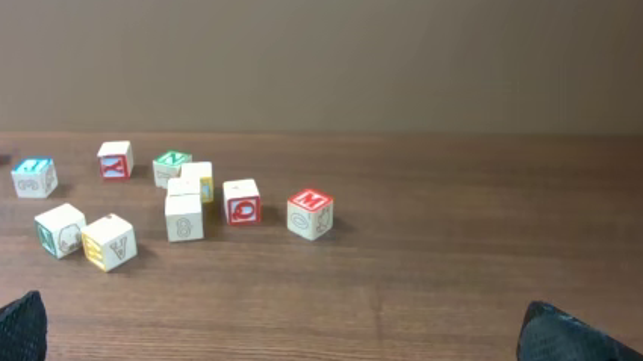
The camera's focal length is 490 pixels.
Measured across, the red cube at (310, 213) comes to 4 centimeters.
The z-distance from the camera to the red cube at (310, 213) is 42 centimeters.
